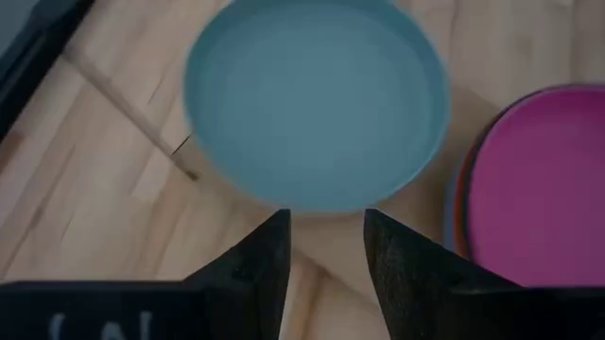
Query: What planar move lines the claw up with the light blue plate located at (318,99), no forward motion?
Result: Left: 0.0 inches and up: 1.1 inches
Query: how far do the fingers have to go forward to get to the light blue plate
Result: Approximately 5.9 inches
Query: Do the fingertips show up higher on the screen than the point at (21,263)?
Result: Yes
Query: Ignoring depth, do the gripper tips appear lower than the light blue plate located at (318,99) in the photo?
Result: Yes
